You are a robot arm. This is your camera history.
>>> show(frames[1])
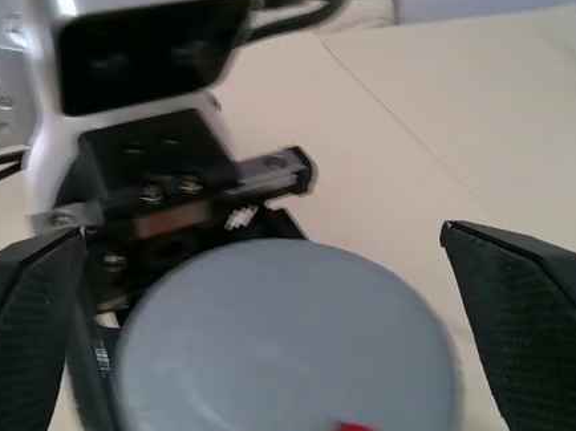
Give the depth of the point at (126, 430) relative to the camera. I'd estimate 2.8 inches.
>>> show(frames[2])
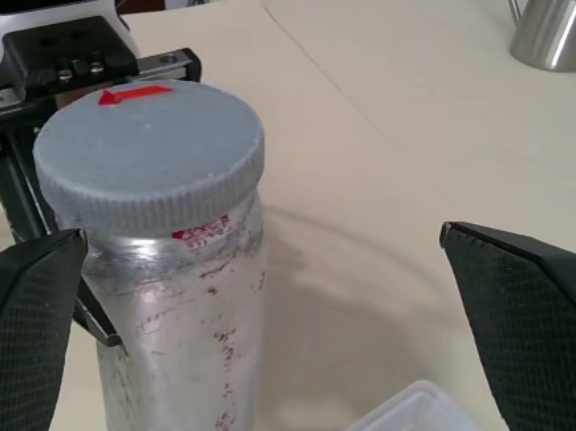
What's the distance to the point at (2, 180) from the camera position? 6.1 inches from the camera.
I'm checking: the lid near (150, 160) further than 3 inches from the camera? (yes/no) Yes
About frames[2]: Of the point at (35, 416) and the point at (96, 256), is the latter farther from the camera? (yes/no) Yes
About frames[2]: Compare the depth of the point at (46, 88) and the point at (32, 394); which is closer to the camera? The point at (32, 394), I think.
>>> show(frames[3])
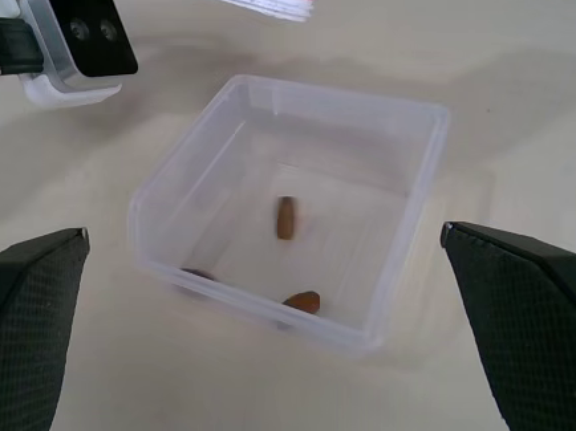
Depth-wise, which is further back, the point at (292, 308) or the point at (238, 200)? The point at (238, 200), I'd say.
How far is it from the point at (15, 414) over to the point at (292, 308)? Close to 5.2 inches.
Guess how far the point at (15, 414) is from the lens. Looks like 2.6 inches.
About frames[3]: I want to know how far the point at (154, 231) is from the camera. It's 8.4 inches away.
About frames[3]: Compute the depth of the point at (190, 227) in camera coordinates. Roughly 9.3 inches.
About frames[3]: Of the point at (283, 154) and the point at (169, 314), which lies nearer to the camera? That's the point at (169, 314).
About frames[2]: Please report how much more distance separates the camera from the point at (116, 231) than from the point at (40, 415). by 1.2 inches
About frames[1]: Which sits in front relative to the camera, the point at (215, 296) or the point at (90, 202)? I'd say the point at (215, 296).
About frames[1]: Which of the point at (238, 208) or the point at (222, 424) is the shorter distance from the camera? The point at (222, 424) sits closer.
